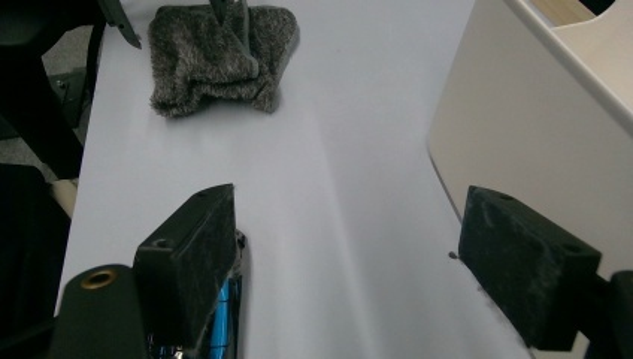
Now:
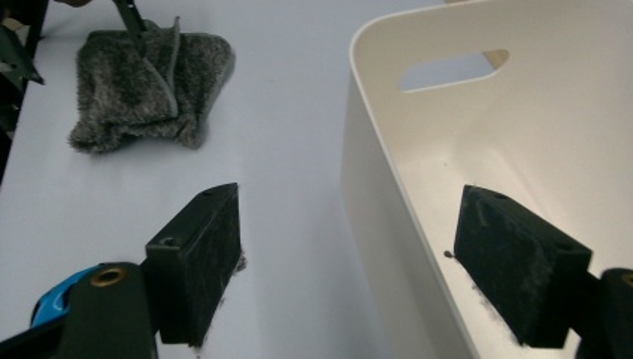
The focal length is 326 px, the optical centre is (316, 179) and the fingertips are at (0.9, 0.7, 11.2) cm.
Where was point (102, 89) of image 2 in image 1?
[186, 48]
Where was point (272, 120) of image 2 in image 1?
[344, 87]
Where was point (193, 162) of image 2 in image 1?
[269, 125]
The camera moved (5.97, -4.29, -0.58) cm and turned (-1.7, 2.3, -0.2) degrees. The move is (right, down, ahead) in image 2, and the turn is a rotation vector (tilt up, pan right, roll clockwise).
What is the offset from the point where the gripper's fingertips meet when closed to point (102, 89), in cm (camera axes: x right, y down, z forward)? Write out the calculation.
Same point in image 1: (186, 48)
Lens distortion: small
Corrected for the turn = (186, 48) rotated by (1.7, -2.3, 0.2) degrees = (169, 34)
Parallax in x = 169 − 102 = 67 px
Pixels from centre = 169 − 316 = -147 px
Depth = (focal length × move right − pixels from centre × move ahead) / parallax = (326 × 5.97 − (-147) × (-0.58)) / 67 = (1946.22 − 85.26) / 67 = 1860.96 / 67 = 27.8 cm
Right of the camera ≈ -18.4 cm
Down from the camera ≈ -7.8 cm
Offset = (right, down, depth) − fingertips = (-18.4, -7.8, 27.8) − (0.9, 0.7, 11.2) = (-19.3, -8.5, 16.6) cm
Between the fingers? no
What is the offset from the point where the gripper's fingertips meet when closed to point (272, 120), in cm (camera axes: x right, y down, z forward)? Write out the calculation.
Same point in image 1: (344, 87)
Lens distortion: small
Corrected for the turn = (344, 87) rotated by (1.7, -2.3, 0.2) degrees = (331, 77)
Parallax in x = 331 − 272 = 59 px
Pixels from centre = 331 − 316 = 15 px
Depth = (focal length × move right − pixels from centre × move ahead) / parallax = (326 × 5.97 − 15 × (-0.58)) / 59 = (1946.22 − (-8.7)) / 59 = 1954.92 / 59 = 33.1 cm
Right of the camera = (x − centre x) × depth / focal length = (272 − 316) × 33.1 / 326 = -4.5 cm
Down from the camera = (y − centre y) × depth / focal length = (120 − 179) × 33.1 / 326 = -6.0 cm
Offset = (right, down, depth) − fingertips = (-4.5, -6.0, 33.1) − (0.9, 0.7, 11.2) = (-5.4, -6.7, 21.9) cm
Between the fingers? no
